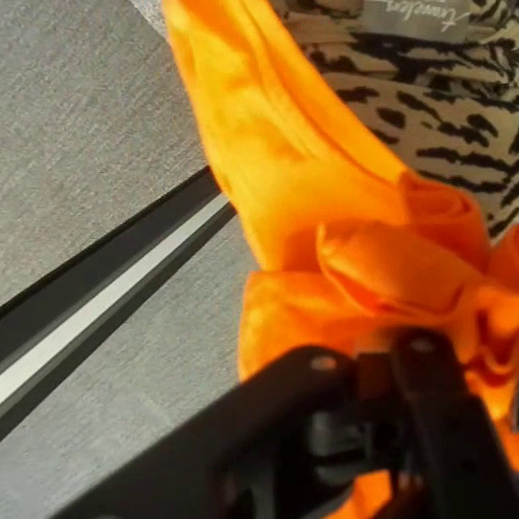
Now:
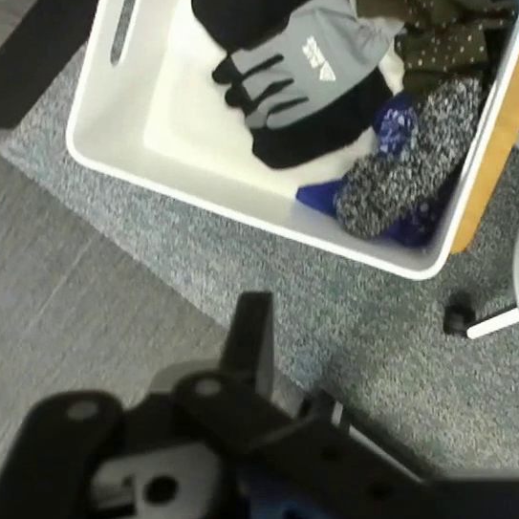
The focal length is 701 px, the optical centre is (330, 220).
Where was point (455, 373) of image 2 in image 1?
hidden
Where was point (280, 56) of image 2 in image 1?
out of view
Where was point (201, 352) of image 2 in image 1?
[147, 71]
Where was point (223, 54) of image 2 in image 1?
out of view
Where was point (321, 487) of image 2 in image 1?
on the gripper
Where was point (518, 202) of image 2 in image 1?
out of view
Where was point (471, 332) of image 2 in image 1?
hidden
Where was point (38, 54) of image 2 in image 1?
out of view
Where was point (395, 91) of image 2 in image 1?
out of view
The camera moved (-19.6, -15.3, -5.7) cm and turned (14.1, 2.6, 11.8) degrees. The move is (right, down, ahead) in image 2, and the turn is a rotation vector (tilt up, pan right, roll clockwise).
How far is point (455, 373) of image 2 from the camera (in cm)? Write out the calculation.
Same point in image 1: hidden, so can't triangulate
Depth ~ 153.7 cm
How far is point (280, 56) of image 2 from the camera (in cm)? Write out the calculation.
Same point in image 1: out of view, so can't triangulate
Depth ~ 74.8 cm
